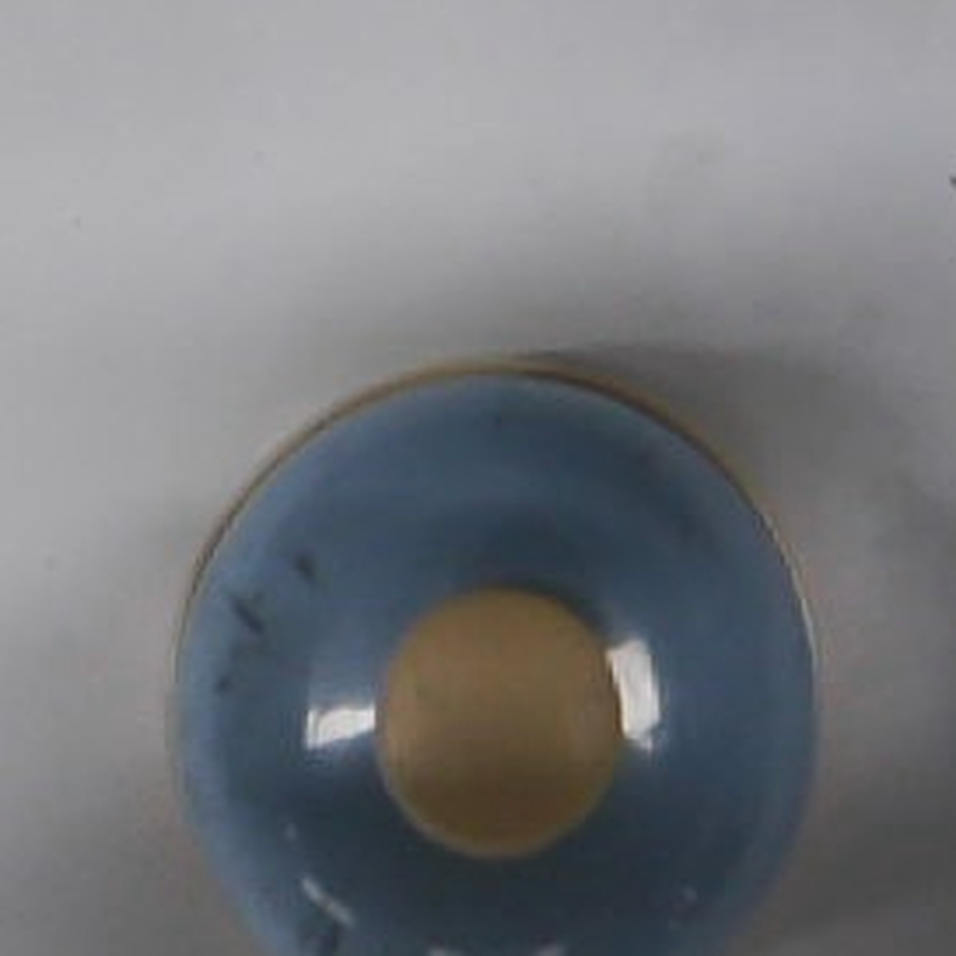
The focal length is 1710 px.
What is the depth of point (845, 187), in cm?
19.0
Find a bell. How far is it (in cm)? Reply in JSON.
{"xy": [495, 744], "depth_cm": 14.0}
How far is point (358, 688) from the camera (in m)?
0.14
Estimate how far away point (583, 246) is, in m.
0.19
